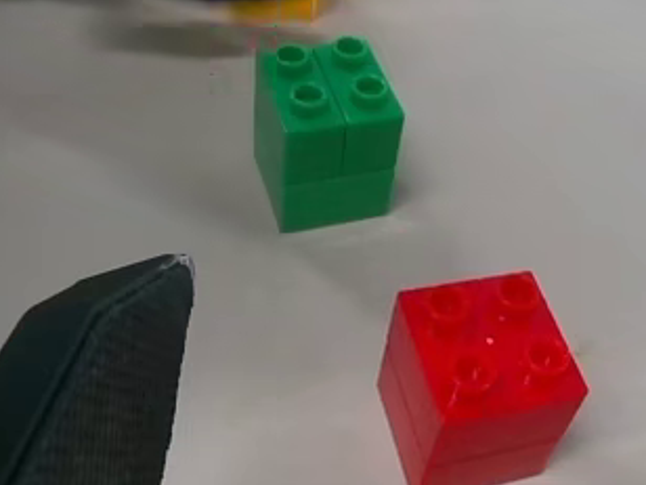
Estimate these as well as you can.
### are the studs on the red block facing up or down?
the studs on the red block are facing up.

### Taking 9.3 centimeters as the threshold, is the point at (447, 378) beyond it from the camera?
Yes

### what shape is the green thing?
it's a boxy, roughly cube-like block with round studs on top.

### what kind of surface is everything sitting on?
it's a plain, light grey or whitish flat surface.

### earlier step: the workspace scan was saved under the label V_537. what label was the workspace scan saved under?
the workspace scan was saved under the label V_537.

